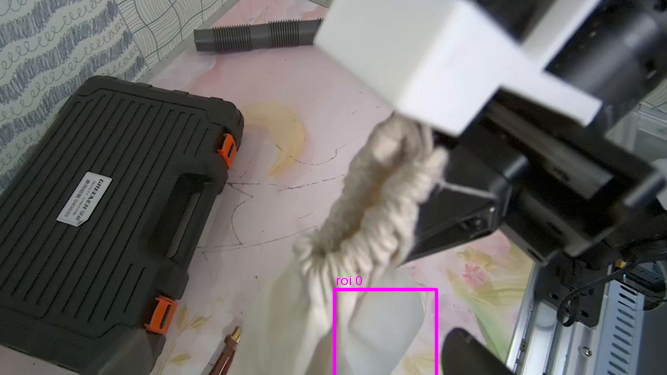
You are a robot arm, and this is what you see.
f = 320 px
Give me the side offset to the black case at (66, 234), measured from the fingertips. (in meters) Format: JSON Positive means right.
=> {"right_m": -0.289}
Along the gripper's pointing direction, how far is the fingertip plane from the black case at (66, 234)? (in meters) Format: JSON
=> {"estimate_m": 0.265}
